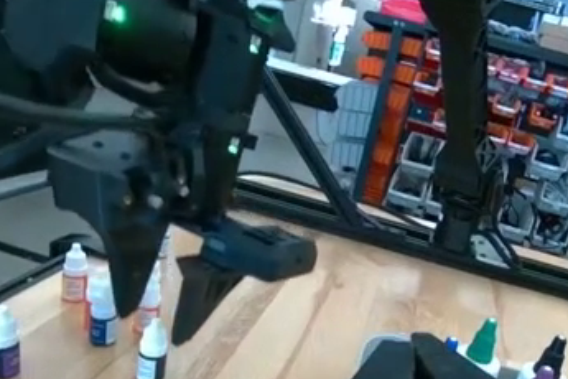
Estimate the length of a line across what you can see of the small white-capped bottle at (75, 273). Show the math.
Actual span ≈ 4.8 cm
Edges: (73, 302), (77, 245)
Span in the image = sqrt((77 - 73)^2 + (302 - 245)^2) = 57 px
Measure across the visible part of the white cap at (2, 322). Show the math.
Actual span ≈ 2.7 cm
Edges: (2, 305), (2, 348)
Span in the image = 348 - 305 = 43 px
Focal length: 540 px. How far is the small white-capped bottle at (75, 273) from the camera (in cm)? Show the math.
Depth = focal length * actual span / span in the image = 540 * 4.8 / 57 = 45.5 cm
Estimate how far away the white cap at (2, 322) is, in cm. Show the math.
Depth = focal length * actual span / span in the image = 540 * 2.7 / 43 = 33.9 cm
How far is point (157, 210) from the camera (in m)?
0.286
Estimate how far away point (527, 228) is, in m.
2.193
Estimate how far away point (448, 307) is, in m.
0.604
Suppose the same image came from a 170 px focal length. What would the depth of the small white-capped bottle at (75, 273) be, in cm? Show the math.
Depth = focal length * actual span / span in the image = 170 * 4.8 / 57 = 14.3 cm
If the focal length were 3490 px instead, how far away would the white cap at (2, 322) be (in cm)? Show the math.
Depth = focal length * actual span / span in the image = 3490 * 2.7 / 43 = 219.1 cm
